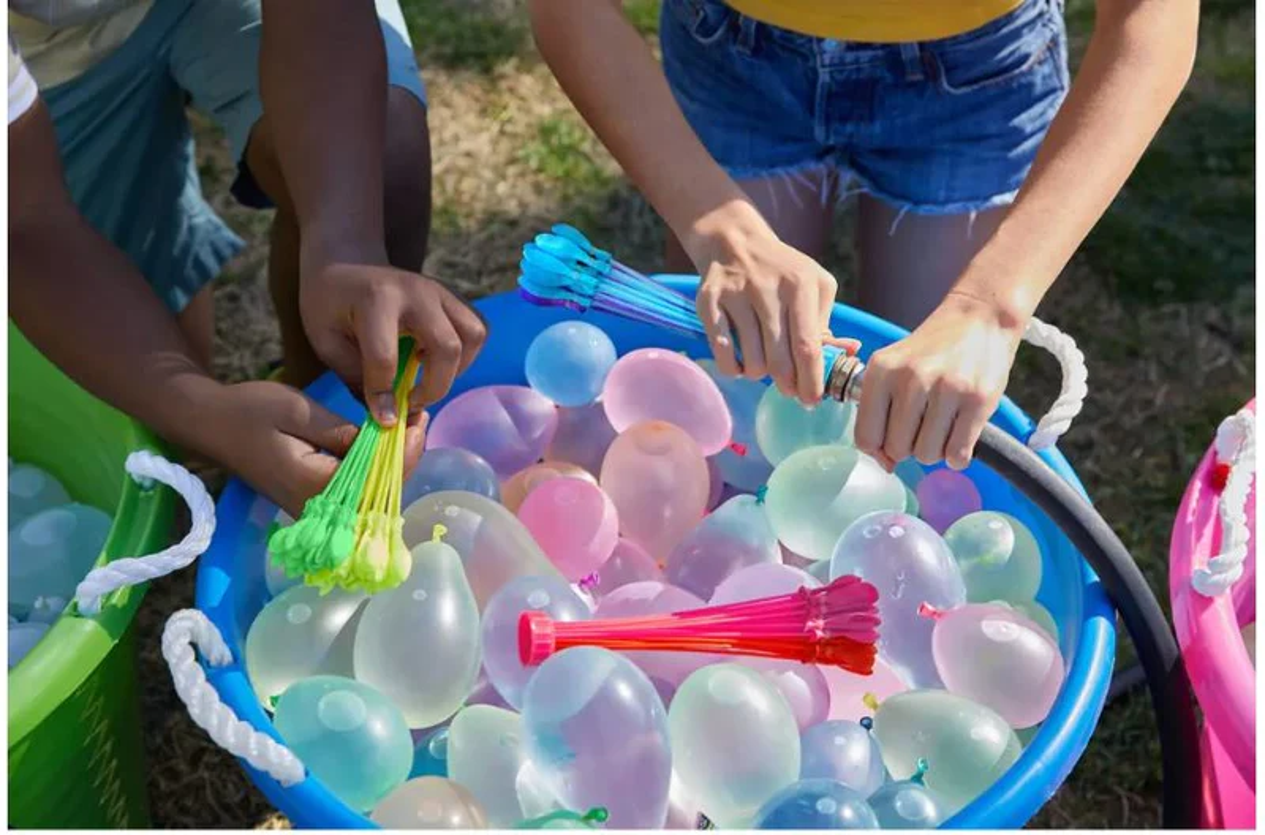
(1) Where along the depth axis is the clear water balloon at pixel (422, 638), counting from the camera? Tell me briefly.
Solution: 109.0 cm, roughly.
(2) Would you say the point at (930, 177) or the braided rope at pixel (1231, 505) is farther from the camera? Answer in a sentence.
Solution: It would be the point at (930, 177).
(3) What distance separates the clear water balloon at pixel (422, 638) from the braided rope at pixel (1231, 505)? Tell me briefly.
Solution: About 39.8 cm, straight-line.
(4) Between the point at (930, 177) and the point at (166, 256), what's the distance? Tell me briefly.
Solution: Close to 48.7 cm.
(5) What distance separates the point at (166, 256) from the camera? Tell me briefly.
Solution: Somewhere near 142.2 cm.
